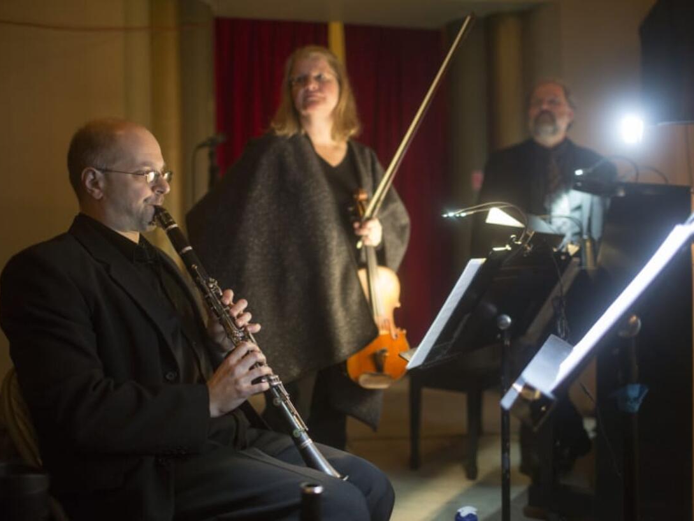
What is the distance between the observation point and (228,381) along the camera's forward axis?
159cm

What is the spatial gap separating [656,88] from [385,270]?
150cm

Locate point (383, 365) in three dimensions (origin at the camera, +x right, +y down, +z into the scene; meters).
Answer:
(0.13, 0.38, 2.67)

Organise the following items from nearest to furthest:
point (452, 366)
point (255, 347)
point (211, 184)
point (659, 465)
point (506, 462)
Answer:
point (255, 347) → point (506, 462) → point (659, 465) → point (452, 366) → point (211, 184)

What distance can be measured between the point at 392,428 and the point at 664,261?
2.62 meters

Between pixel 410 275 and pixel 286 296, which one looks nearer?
pixel 286 296

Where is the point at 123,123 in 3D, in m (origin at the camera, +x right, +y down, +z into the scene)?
(-0.55, -0.34, 1.79)

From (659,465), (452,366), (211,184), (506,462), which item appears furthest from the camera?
(211,184)

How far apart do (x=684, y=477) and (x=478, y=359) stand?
36.8 inches

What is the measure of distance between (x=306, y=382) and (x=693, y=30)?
2.34 m

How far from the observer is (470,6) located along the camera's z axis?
4.59 m

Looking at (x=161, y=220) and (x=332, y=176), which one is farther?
(x=332, y=176)

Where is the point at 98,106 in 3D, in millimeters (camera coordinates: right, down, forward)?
(-1129, -701, 3292)

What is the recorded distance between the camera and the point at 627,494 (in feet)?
5.75

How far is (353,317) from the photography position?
2583 mm

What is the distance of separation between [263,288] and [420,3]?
2.70m

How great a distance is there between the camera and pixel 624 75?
13.9 ft

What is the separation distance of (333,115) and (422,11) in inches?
86.3

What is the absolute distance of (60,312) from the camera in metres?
1.49

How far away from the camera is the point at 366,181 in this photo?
9.25ft

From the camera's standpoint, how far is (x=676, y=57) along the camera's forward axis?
3.13 m

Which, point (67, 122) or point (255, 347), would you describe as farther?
point (67, 122)

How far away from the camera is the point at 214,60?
4624 millimetres
